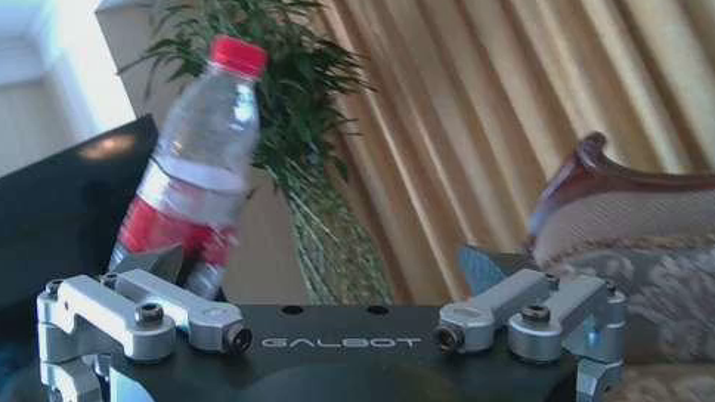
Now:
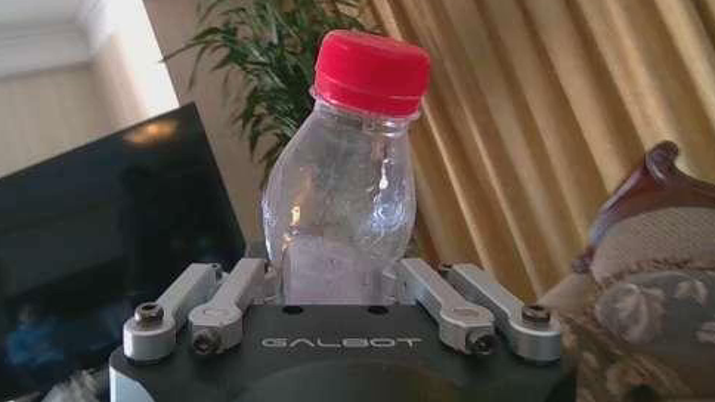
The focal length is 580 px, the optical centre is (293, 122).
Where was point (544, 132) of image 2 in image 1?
[488, 130]
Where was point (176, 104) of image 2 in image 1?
[132, 116]
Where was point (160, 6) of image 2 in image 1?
[113, 19]
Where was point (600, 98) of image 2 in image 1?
[538, 95]
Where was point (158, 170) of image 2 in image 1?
[116, 183]
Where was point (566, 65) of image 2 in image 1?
[505, 66]
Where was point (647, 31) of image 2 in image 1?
[577, 32]
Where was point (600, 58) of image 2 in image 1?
[536, 58]
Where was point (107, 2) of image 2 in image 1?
[58, 17]
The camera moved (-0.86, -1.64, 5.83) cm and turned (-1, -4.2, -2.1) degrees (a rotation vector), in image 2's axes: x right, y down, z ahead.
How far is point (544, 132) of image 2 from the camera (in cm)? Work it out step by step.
Same point in image 1: (488, 130)
Lens distortion: small
Corrected for the turn = (488, 130) rotated by (1, 4.2, 2.1) degrees = (536, 128)
Shift in x = 536 - 544 = -8 px, too small to triangulate
Estimated depth: about 226.7 cm
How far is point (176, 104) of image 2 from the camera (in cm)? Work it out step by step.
Same point in image 1: (132, 116)
Lens distortion: small
Corrected for the turn = (132, 116) rotated by (1, 4.2, 2.1) degrees = (177, 101)
Shift in y = 101 - 104 = -3 px, too small to triangulate
Estimated depth: about 280.5 cm
